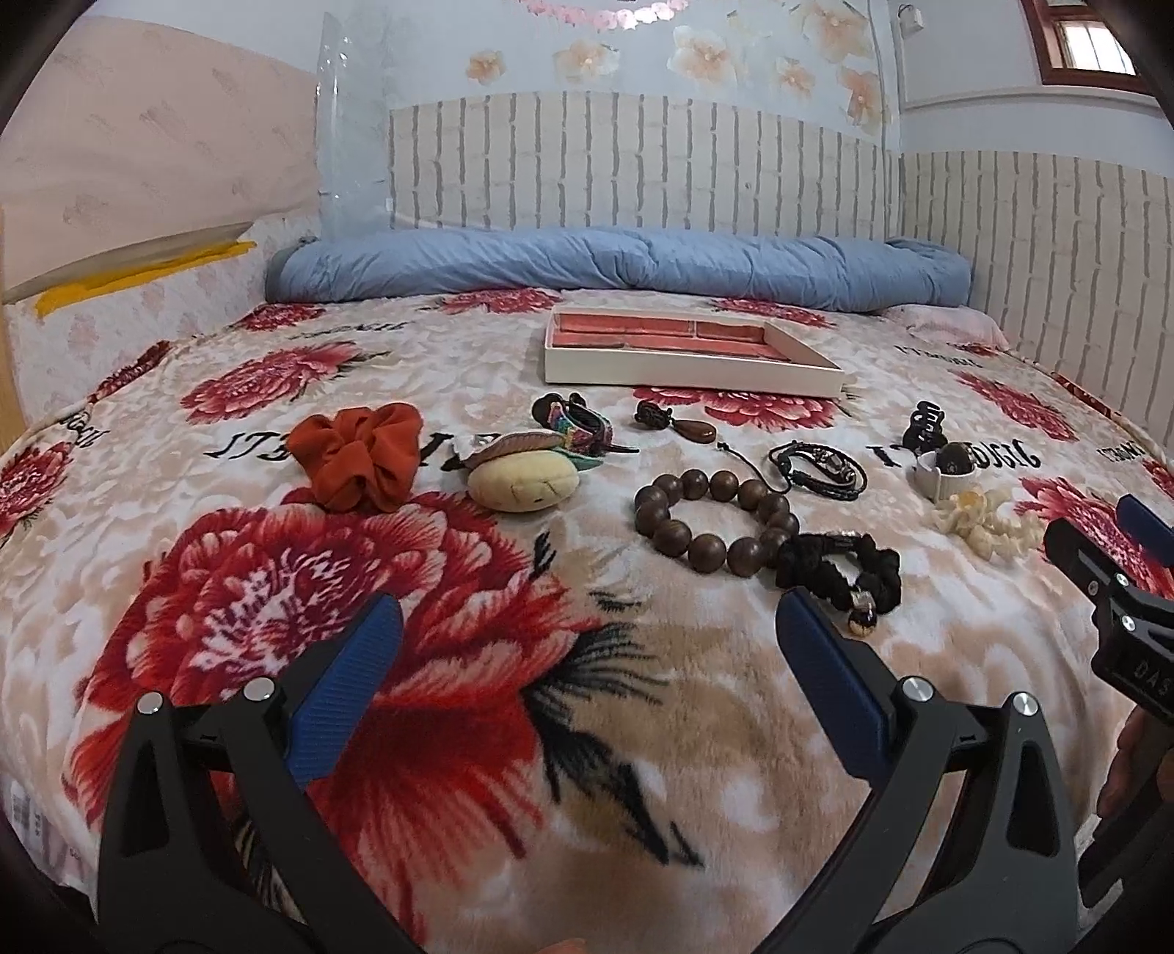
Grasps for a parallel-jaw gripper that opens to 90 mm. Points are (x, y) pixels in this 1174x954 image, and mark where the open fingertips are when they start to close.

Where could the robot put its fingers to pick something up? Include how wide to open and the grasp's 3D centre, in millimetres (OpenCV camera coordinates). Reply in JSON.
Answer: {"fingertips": [[835, 624], [907, 567]], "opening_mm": 72, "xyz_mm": [138, 60, 178]}

